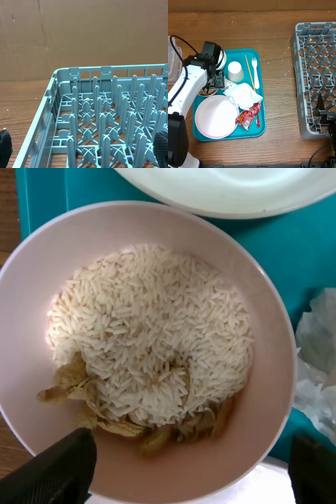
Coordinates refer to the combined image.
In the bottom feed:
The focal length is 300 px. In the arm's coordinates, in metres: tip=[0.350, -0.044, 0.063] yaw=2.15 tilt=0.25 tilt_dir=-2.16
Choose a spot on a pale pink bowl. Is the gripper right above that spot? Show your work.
Pale pink bowl: at (6, 345)
Going straight down, the gripper lands at: (200, 391)
Gap right in the image ≈ -0.080 m
Gap up in the image ≈ 0.022 m
Image right, in the arm's axes = (cos(yaw), sin(yaw)) = (cos(2.15), sin(2.15)) = (-0.547, 0.837)
Image up, in the arm's axes = (-sin(yaw), cos(yaw)) = (-0.837, -0.547)
Move = gap right × image right + gap up × image up = -0.080 × (-0.547, 0.837) + 0.022 × (-0.837, -0.547) = (0.025, -0.079) m
New position = tip + move = (0.350, -0.044) + (0.025, -0.079) = (0.375, -0.123) m
Distance to move = √(0.025² + (-0.079)²) = 0.083 m
Lined up (within 0.02 m)? 0.083 ≥ 0.02, so no
